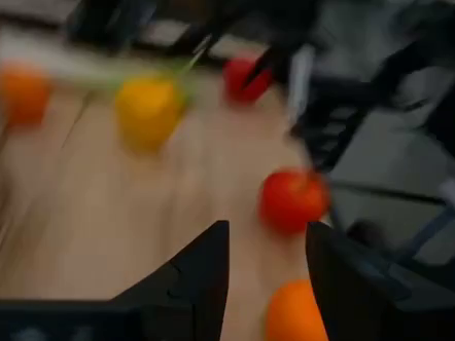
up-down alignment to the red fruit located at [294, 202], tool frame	3.6 inches down.
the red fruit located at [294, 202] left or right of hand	Right.
